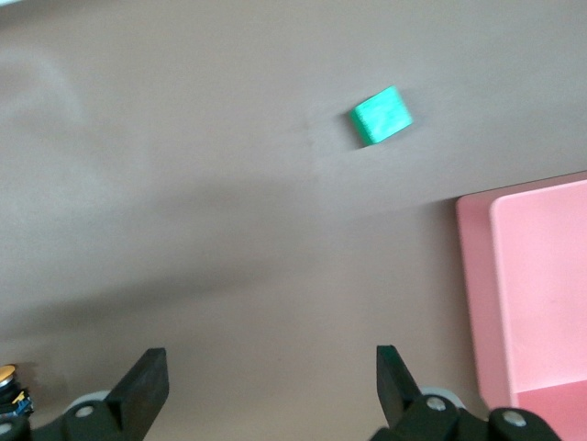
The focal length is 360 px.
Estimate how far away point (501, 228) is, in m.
0.475
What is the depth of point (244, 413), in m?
0.513
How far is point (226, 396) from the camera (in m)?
0.508
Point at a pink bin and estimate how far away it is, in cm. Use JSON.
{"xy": [523, 231], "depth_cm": 47.7}
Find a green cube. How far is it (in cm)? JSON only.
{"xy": [380, 117], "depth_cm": 40.6}
